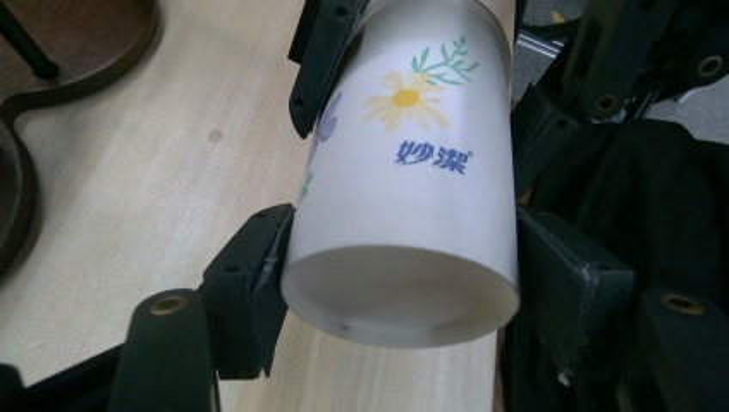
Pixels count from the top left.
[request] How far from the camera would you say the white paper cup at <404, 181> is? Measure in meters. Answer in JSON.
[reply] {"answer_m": 0.06}
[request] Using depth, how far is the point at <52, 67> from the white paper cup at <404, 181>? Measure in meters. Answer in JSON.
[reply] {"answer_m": 0.16}
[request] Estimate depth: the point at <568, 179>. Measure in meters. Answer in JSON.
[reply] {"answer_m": 0.28}
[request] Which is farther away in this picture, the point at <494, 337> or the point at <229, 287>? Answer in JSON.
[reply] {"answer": "point at <494, 337>"}
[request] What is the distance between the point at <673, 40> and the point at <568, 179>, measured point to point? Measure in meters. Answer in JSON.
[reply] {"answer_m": 0.21}
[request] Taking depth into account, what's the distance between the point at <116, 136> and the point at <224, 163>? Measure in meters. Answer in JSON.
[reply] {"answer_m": 0.04}
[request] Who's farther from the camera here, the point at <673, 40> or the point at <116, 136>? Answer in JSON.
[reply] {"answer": "point at <116, 136>"}
